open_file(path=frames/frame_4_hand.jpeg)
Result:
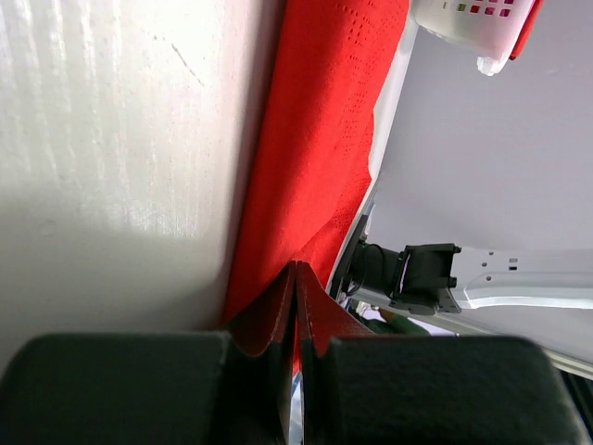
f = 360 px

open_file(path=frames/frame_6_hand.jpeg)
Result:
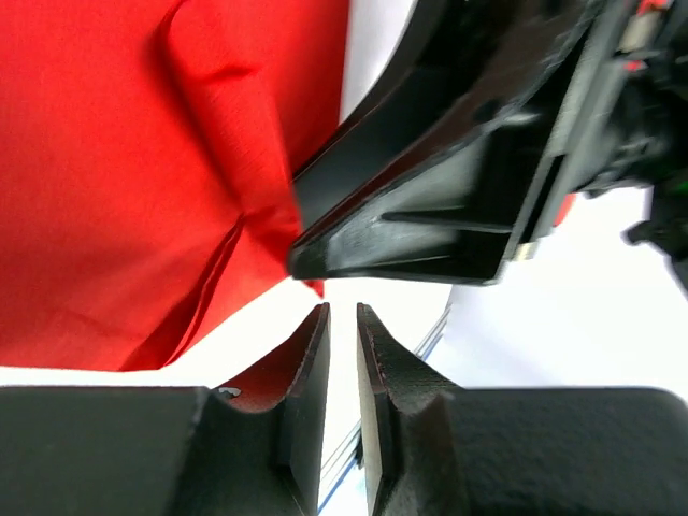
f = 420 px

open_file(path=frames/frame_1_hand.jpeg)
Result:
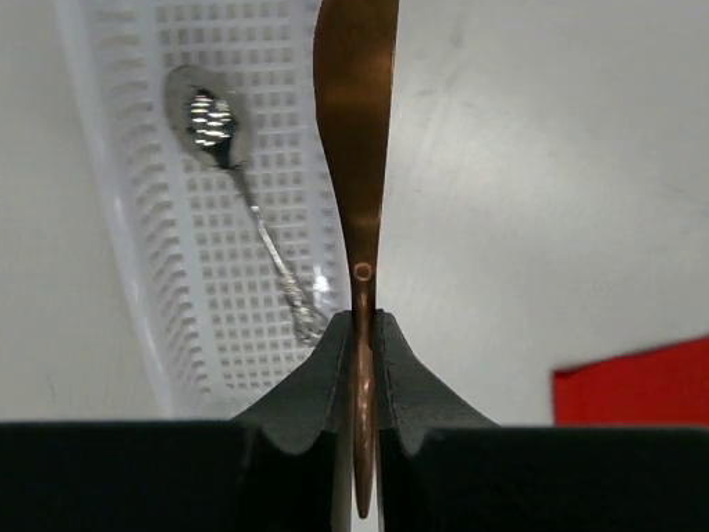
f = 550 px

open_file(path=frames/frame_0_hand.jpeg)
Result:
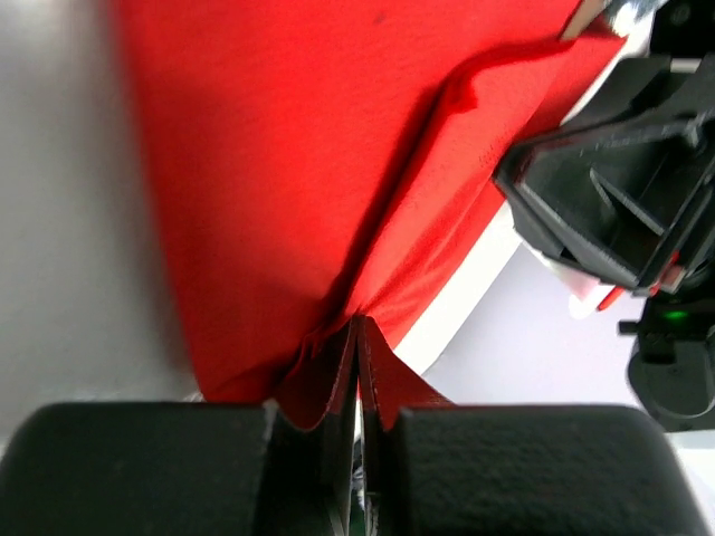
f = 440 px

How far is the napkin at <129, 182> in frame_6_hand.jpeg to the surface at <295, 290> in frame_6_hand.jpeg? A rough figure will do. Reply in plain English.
approx 118 mm
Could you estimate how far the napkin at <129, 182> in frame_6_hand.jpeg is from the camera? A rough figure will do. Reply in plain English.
Around 122 mm.
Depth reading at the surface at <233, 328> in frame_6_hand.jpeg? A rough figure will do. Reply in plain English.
About 189 mm.
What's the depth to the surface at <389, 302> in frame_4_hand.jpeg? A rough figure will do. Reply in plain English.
481 mm.
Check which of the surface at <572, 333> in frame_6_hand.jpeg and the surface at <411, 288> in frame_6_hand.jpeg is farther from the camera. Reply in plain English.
The more distant is the surface at <572, 333> in frame_6_hand.jpeg.
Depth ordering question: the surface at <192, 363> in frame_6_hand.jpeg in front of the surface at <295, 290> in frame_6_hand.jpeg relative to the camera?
yes
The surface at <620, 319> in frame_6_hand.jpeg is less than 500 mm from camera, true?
no
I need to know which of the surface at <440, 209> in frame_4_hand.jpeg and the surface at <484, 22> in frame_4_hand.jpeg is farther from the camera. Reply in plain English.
The surface at <440, 209> in frame_4_hand.jpeg, by depth.
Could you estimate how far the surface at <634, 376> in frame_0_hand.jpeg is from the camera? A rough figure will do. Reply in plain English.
Close to 274 mm.
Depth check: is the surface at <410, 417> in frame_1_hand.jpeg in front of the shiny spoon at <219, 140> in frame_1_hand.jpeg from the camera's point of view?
yes
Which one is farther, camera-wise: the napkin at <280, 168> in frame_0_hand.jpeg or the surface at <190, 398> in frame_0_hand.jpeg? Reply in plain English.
the surface at <190, 398> in frame_0_hand.jpeg
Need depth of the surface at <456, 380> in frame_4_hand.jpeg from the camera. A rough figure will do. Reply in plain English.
About 31 mm from the camera.
